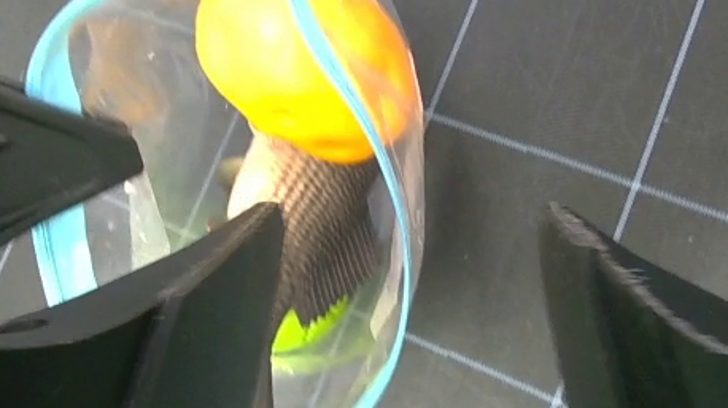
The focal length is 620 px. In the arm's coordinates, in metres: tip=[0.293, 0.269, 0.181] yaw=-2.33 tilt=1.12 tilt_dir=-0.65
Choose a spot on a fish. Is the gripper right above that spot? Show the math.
Fish: at (331, 245)
Going straight down, the gripper lands at: (489, 259)
Gap right in the picture ≈ -0.056 m
Gap up in the picture ≈ 0.002 m
Picture right, in the arm's axes = (cos(yaw), sin(yaw)) = (cos(-2.33), sin(-2.33)) = (-0.688, -0.725)
Picture up, in the arm's axes = (-sin(yaw), cos(yaw)) = (0.725, -0.688)
Move = gap right * picture right + gap up * picture up = -0.056 * (-0.688, -0.725) + 0.002 * (0.725, -0.688) = (0.040, 0.039) m
New position = tip + move = (0.293, 0.269) + (0.040, 0.039) = (0.333, 0.308) m
Length of the move = sqrt(0.040^2 + 0.039^2) = 0.056 m
Lined up (within 0.02 m)? 0.056 >= 0.02, so no
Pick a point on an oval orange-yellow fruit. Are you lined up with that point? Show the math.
Oval orange-yellow fruit: at (253, 54)
Going straight down, the gripper lands at: (489, 259)
Gap right in the picture ≈ -0.062 m
Gap up in the picture ≈ 0.060 m
Picture right, in the arm's axes = (cos(yaw), sin(yaw)) = (cos(-2.33), sin(-2.33)) = (-0.688, -0.725)
Picture up, in the arm's axes = (-sin(yaw), cos(yaw)) = (0.725, -0.688)
Move = gap right * picture right + gap up * picture up = -0.062 * (-0.688, -0.725) + 0.060 * (0.725, -0.688) = (0.086, 0.004) m
New position = tip + move = (0.293, 0.269) + (0.086, 0.004) = (0.379, 0.273) m
Length of the move = sqrt(0.086^2 + 0.004^2) = 0.086 m
Lined up (within 0.02 m)? 0.086 >= 0.02, so no
